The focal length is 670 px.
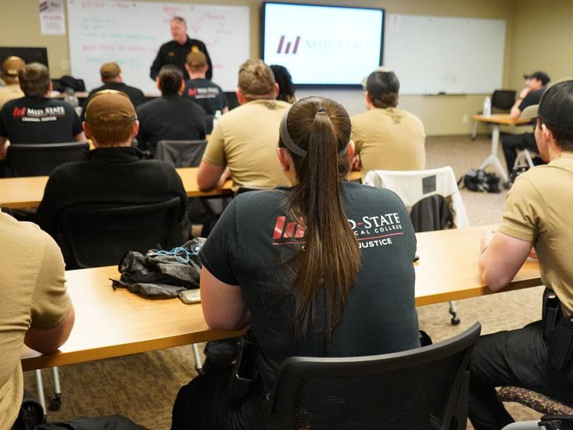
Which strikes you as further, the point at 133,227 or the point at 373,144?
the point at 373,144

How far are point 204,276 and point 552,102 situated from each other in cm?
112

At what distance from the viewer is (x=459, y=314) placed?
352cm

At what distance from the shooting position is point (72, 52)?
8302mm

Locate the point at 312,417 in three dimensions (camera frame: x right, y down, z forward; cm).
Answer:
(5, 38, 124)

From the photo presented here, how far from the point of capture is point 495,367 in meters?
1.90

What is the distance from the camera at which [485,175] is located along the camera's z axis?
266 inches

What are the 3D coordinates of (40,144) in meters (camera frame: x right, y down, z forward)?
(-1.37, -0.40, 3.84)

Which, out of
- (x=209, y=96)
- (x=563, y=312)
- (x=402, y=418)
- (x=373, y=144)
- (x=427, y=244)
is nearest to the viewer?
(x=402, y=418)

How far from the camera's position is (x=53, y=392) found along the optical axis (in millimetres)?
2713

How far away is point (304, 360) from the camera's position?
3.72 feet

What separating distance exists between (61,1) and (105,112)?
6.39 metres

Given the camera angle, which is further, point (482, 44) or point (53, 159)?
point (482, 44)

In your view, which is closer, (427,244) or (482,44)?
(427,244)

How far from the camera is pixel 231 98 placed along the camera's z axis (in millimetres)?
8561

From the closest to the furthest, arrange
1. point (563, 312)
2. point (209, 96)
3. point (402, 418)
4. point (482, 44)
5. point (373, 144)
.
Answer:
point (402, 418) < point (563, 312) < point (373, 144) < point (209, 96) < point (482, 44)

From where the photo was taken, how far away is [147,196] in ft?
8.29

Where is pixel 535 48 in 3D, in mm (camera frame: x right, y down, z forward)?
(4108, -2761, 10780)

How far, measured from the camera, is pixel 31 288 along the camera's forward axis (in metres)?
1.22

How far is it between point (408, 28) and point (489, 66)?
1832 millimetres

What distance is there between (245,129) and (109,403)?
1338mm

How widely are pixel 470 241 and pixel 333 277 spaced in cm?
120

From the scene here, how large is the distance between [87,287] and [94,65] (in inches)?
279
